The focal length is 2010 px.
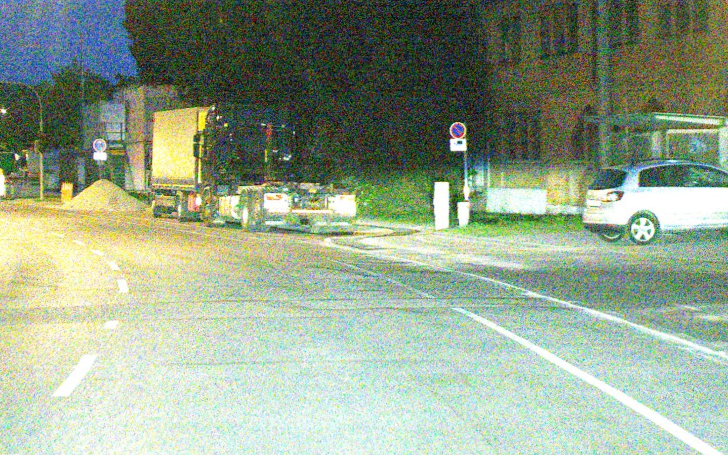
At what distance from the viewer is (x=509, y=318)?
70.0ft

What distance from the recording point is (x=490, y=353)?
17309 millimetres

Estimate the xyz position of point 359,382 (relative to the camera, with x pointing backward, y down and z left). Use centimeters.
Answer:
(-1470, 112, 4)

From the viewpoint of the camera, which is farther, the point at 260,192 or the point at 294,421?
the point at 260,192

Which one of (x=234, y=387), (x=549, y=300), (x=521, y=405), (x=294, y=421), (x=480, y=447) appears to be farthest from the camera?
(x=549, y=300)

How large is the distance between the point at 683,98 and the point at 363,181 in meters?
17.3

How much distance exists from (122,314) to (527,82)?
41.6 m

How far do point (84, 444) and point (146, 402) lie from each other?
1.98m

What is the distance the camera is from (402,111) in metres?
63.9

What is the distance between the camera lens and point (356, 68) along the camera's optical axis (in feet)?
251

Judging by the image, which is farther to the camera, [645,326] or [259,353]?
[645,326]

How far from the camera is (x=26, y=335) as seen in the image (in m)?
19.6

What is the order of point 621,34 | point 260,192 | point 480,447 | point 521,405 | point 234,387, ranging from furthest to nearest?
point 260,192
point 621,34
point 234,387
point 521,405
point 480,447

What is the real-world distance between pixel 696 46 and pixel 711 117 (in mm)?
1893

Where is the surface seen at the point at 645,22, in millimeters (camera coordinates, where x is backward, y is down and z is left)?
(-53592, -5445, -7509)

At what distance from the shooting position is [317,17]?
74426 mm

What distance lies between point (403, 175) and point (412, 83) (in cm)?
334

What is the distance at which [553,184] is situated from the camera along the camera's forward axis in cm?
6100

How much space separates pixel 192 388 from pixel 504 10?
51.2 metres

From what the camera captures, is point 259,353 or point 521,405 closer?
point 521,405

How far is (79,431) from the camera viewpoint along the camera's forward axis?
39.3 ft

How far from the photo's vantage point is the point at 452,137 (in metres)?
62.0

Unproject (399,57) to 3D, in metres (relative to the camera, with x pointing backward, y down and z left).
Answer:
(-66.50, -5.59, -1.18)
